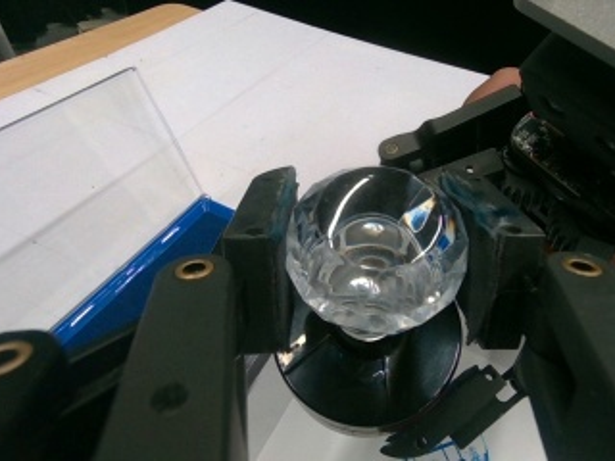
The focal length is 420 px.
Query: How much distance separates the camera from the spot at pixel (558, 246), in mm? A rough figure will do. Number only.
Result: 125
Query: Report the depth value at the spot at pixel (464, 168). Give it in mm. A rough figure will do. Number only.
Result: 143
Query: When you look at this picture and think about how far things are from the camera, which would you say is nearer, the spot at pixel (514, 329) or the spot at pixel (141, 390)?
Result: spot at pixel (141, 390)
Query: Of the spot at pixel (64, 406) and the spot at pixel (325, 125), which sits deeper in the scene?
Result: spot at pixel (325, 125)
Query: What's the z-distance of the spot at pixel (556, 208) from the camera, in mm? A rough figure will do. Number only.
Result: 128
Query: Distance, the spot at pixel (556, 208) to the spot at pixel (514, 329), in mm? A rough figure will do. Number only.
Result: 64
